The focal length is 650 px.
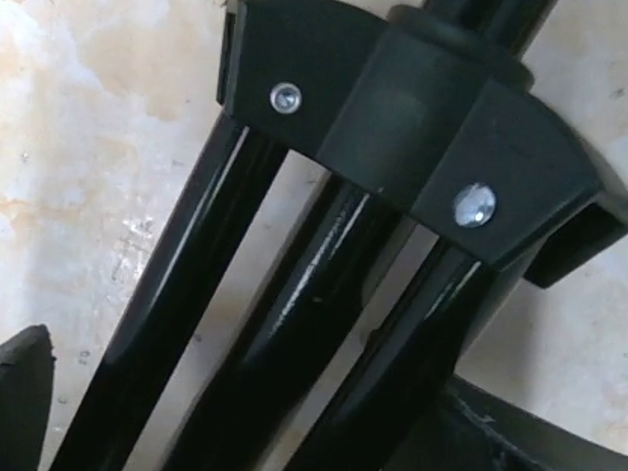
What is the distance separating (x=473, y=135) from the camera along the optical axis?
0.307 feet

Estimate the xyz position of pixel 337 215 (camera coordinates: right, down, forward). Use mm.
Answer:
(3, -3, 105)

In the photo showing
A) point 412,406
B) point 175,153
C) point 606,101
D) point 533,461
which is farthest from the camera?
point 175,153

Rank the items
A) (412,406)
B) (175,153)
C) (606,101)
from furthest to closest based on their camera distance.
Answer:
(175,153) → (606,101) → (412,406)

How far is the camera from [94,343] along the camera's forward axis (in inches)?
6.80

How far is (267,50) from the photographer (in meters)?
0.102

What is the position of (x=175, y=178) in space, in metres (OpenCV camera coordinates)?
(-0.036, -0.014, 0.165)

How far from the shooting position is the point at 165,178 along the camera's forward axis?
0.165 m

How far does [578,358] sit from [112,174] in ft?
0.392

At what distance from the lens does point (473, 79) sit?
0.308 feet

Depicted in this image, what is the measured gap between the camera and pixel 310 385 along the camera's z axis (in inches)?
4.43

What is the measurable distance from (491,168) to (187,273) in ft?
0.169

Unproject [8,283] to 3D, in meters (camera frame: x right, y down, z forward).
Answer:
(-0.088, 0.014, 0.178)

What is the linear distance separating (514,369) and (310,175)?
6.3 centimetres

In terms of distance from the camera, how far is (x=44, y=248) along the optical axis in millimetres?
175

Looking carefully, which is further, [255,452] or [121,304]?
[121,304]

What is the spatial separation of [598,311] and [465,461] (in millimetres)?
63

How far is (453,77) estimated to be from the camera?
3.71 inches

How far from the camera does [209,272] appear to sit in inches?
4.42

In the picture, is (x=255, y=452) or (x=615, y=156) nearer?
(x=255, y=452)

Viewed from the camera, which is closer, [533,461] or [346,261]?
[533,461]
